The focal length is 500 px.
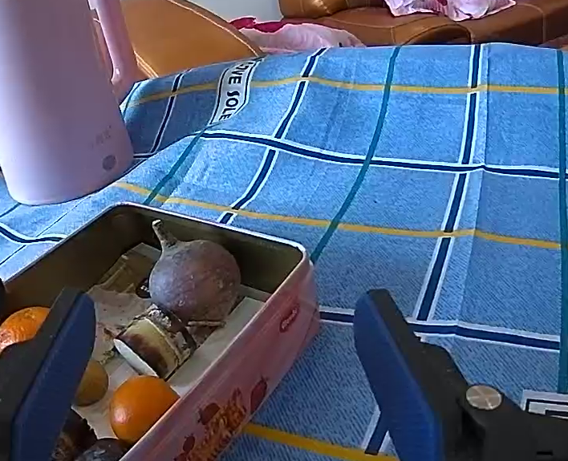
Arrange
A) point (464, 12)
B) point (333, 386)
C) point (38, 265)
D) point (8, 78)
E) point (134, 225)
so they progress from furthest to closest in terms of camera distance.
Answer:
point (464, 12) → point (8, 78) → point (134, 225) → point (38, 265) → point (333, 386)

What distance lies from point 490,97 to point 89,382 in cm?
35.4

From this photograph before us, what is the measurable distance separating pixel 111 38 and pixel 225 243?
331 mm

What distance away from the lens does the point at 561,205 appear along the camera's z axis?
299 mm

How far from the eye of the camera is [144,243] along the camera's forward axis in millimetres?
329

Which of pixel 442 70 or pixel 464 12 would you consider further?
pixel 464 12

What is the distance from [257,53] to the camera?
1.139m

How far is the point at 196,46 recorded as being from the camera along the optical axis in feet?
3.660

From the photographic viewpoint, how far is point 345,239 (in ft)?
1.043

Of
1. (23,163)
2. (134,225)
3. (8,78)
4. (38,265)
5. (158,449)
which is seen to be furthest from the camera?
(23,163)

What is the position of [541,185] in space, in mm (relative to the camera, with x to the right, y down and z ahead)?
(186, -26, 318)

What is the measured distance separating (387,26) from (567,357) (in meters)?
1.928

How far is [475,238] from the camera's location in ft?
0.946

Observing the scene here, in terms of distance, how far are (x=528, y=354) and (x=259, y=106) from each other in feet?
1.072

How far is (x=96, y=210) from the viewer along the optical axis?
14.79 inches

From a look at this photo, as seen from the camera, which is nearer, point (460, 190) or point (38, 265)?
point (38, 265)

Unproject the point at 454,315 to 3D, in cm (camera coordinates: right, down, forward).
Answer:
(8.9, 4.6, 24.5)

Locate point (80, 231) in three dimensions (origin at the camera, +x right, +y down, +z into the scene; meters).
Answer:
(-0.127, 0.003, 0.290)

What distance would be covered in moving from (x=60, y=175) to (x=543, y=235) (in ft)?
1.297

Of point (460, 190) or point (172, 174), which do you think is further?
point (172, 174)

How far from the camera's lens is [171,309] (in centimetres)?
24.9

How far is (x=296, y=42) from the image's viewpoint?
143.3cm

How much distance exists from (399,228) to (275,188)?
0.362 ft
